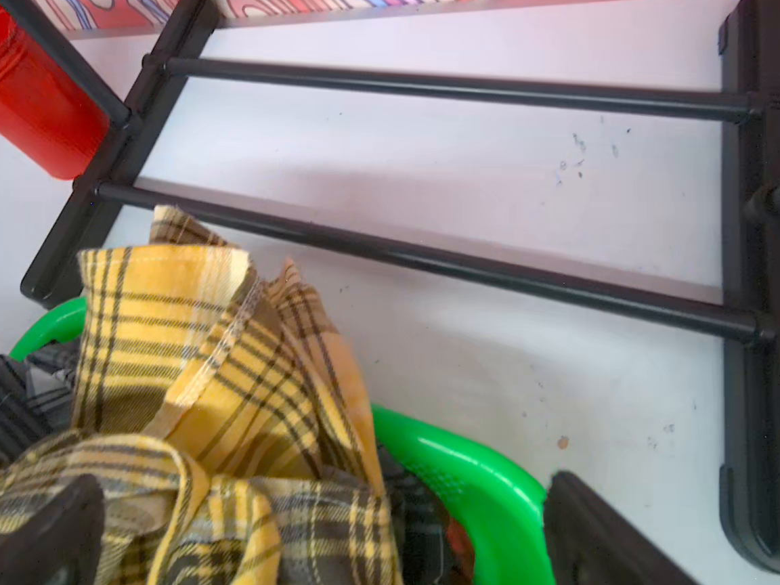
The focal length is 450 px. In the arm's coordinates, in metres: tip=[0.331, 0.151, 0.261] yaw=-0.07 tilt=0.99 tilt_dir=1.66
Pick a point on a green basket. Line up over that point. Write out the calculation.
Green basket: at (473, 468)
Where the gripper would land: (415, 508)
Offset right in the image ≈ 0.037 m
Offset up in the image ≈ 0.016 m
Image right, in the arm's axes = (cos(yaw), sin(yaw)) = (cos(-0.07), sin(-0.07)) = (0.998, -0.070)
Image up, in the arm's axes = (-sin(yaw), cos(yaw)) = (0.070, 0.998)
Move = offset right · image right + offset up · image up = 0.037 · (0.998, -0.070) + 0.016 · (0.070, 0.998) = (0.038, 0.013) m
Goal = tip + move = (0.331, 0.151) + (0.038, 0.013) = (0.369, 0.164) m
Distance to move = √(0.038² + 0.013²) = 0.040 m
Lined up before the move (within 0.02 m)? 0.040 ≥ 0.02, so no
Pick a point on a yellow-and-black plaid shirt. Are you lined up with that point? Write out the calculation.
Yellow-and-black plaid shirt: at (192, 339)
Where the gripper would land: (415, 508)
Offset right in the image ≈ -0.090 m
Offset up in the image ≈ 0.065 m
Image right, in the arm's axes = (cos(yaw), sin(yaw)) = (cos(-0.07), sin(-0.07)) = (0.998, -0.070)
Image up, in the arm's axes = (-sin(yaw), cos(yaw)) = (0.070, 0.998)
Move = offset right · image right + offset up · image up = -0.090 · (0.998, -0.070) + 0.065 · (0.070, 0.998) = (-0.085, 0.071) m
Goal = tip + move = (0.331, 0.151) + (-0.085, 0.071) = (0.246, 0.222) m
Distance to move = √((-0.085)² + 0.071²) = 0.111 m
Lined up (within 0.02 m)? 0.111 ≥ 0.02, so no
